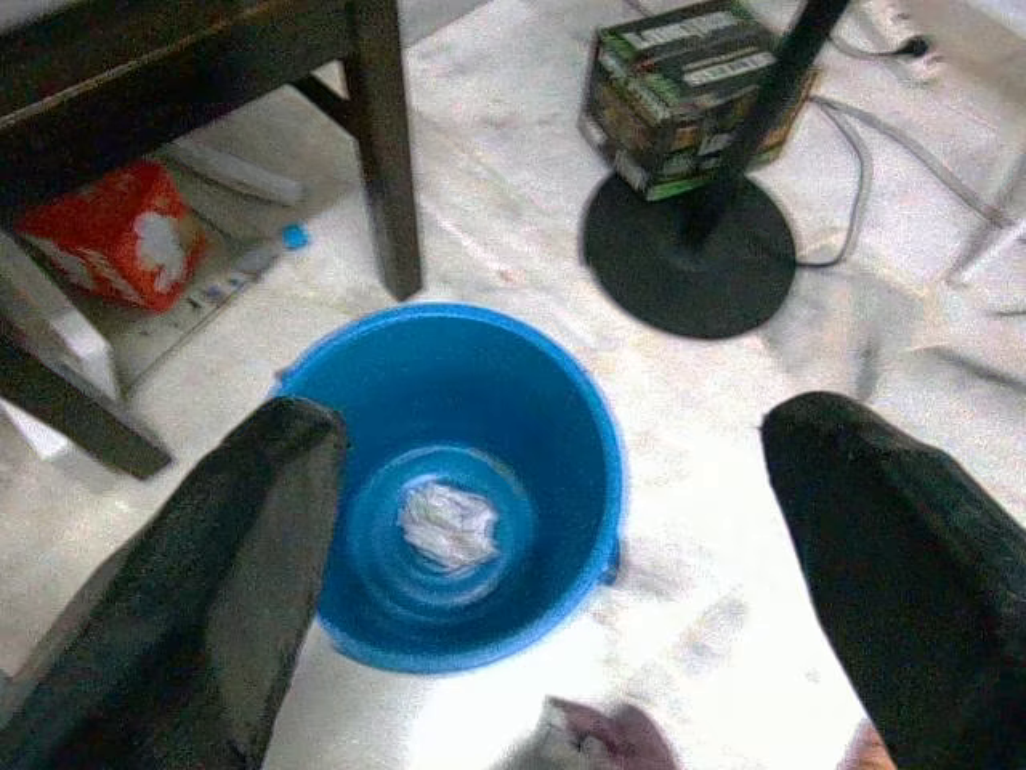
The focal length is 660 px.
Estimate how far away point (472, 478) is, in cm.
72.2
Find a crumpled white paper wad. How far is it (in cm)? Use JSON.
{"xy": [449, 525], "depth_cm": 68.1}
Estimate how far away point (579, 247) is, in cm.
86.1
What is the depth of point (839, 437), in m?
0.083
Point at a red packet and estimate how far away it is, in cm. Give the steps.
Pixel: (111, 231)
Endpoints: (69, 276), (188, 210)
Apparent size = √((188 - 69)² + (276 - 210)²) = 136 px
True size ≈ 14.6 cm
Depth = focal length × true size / apparent size = 660 × 14.6 / 136 = 70.9 cm
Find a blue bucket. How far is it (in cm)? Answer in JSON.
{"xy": [456, 482], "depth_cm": 72.1}
